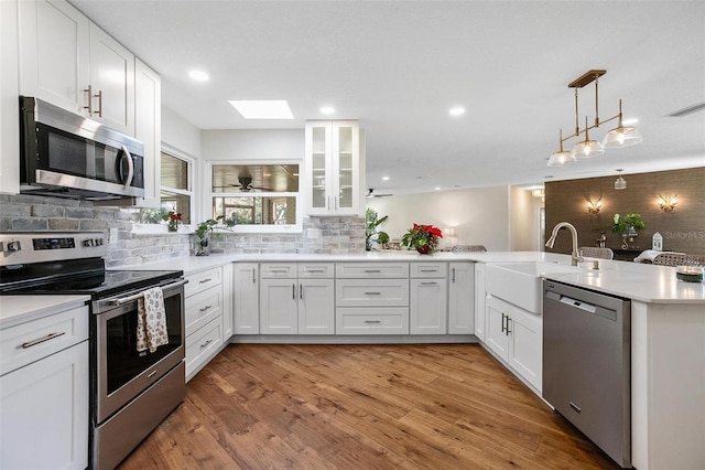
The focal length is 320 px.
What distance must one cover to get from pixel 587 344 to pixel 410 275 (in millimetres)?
1666

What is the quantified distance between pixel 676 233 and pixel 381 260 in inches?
303

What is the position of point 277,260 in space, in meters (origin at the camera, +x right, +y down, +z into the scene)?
(-0.74, 0.25, 3.13)

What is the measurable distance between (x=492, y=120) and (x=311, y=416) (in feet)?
10.9

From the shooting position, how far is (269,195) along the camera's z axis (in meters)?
3.85

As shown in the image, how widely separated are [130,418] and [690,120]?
5680 millimetres

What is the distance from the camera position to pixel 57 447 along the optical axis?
1273 mm

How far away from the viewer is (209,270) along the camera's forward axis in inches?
106

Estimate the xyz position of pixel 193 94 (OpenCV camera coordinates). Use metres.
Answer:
(-1.39, -1.23, 2.78)

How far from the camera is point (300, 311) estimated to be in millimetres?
3164

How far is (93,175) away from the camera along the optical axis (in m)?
1.76

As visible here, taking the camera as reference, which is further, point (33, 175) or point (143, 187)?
point (143, 187)

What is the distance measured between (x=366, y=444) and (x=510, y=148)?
4.44 m

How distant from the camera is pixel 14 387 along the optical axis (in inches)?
43.6

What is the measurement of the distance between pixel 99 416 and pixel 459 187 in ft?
30.7

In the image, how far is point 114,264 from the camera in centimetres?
240

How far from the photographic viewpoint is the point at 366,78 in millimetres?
2510

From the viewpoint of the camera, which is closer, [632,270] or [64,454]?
[64,454]

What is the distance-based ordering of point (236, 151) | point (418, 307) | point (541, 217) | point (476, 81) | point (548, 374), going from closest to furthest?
point (548, 374) < point (476, 81) < point (418, 307) < point (236, 151) < point (541, 217)

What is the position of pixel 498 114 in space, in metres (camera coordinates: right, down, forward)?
(1.51, -1.24, 3.29)

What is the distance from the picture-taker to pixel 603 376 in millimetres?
1566

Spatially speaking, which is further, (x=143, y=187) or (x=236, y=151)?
(x=236, y=151)

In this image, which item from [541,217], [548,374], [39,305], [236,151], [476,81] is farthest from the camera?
[541,217]
